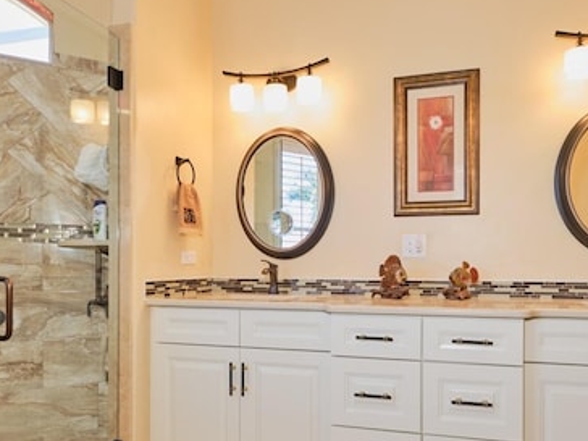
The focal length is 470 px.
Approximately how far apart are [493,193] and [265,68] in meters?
1.60

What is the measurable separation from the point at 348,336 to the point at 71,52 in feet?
6.78

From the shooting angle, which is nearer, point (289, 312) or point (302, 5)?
point (289, 312)

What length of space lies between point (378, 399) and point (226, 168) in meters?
1.77

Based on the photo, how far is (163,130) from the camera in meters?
2.77

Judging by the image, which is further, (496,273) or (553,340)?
(496,273)

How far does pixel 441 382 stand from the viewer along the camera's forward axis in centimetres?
185

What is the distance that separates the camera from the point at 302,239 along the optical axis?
9.25ft

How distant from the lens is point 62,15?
268cm

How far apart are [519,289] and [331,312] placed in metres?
1.03

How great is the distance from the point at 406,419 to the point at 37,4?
8.57ft

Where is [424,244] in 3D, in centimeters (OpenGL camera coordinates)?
(73, -14, -254)

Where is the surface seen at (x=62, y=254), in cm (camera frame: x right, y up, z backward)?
(-122, -20, -276)

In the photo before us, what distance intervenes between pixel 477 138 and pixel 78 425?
2.57m

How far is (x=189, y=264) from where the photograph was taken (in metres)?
2.88

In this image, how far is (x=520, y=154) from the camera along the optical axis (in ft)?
7.81

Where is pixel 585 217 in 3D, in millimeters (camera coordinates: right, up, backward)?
(1487, 22, -2198)

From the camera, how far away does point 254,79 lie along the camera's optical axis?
3099 mm

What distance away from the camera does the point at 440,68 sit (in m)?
2.61

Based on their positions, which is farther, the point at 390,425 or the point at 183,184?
the point at 183,184

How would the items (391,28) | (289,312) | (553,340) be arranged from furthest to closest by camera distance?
(391,28)
(289,312)
(553,340)

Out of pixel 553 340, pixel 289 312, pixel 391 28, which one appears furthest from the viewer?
pixel 391 28

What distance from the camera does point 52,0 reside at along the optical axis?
2.60 metres
